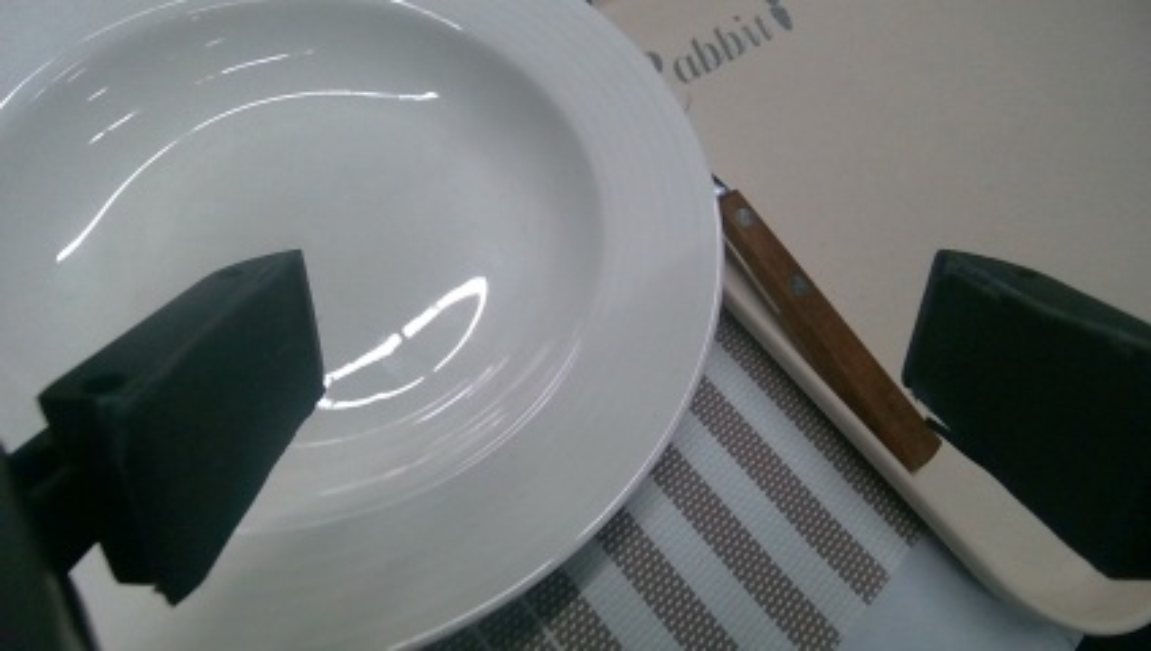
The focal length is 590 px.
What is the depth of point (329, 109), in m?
0.18
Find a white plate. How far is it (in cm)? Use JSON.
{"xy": [446, 142], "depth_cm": 18.7}
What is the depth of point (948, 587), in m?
0.16
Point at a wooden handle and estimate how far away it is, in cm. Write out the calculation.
Pixel: (829, 345)
Edges: (801, 348), (841, 316)
Span in pixels = sqrt((841 - 801)**2 + (348 - 316)**2) = 51 px
True span ~ 1.5 cm
Distance = focal length * true span / span in pixels = 590 * 1.5 / 51 = 17.4 cm
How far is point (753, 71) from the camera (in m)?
0.23
